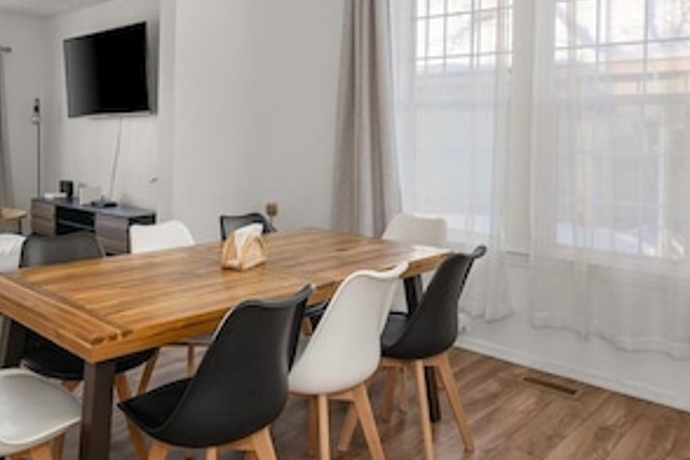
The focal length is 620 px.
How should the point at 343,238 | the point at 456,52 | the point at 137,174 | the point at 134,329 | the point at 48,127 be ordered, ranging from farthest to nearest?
the point at 48,127 → the point at 137,174 → the point at 456,52 → the point at 343,238 → the point at 134,329

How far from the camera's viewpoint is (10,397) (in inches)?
70.1

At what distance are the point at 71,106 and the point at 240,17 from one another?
2424mm

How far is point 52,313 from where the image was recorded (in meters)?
1.69

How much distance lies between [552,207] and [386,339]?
1418 mm

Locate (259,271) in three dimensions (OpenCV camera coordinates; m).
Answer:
(-0.35, 0.14, 2.39)

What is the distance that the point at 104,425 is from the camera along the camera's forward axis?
161cm

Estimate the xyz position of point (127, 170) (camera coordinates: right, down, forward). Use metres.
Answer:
(-2.14, -0.59, 5.71)

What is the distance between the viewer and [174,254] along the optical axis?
2.58 meters

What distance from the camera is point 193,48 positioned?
4.17 metres

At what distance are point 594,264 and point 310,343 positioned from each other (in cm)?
200

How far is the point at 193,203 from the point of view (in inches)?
173

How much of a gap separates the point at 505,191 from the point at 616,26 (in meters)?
1.04

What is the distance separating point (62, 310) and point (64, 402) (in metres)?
0.28

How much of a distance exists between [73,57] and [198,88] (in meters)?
2.20

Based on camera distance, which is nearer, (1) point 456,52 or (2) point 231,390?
(2) point 231,390

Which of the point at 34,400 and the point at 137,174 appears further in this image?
the point at 137,174

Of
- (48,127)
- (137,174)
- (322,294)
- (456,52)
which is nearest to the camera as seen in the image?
(322,294)

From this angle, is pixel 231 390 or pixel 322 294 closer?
pixel 231 390

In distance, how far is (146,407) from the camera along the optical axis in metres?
1.86

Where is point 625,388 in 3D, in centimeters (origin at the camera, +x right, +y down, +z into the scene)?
(136, 75, 360)

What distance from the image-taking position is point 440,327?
8.29 feet

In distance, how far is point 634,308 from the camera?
3.45 m
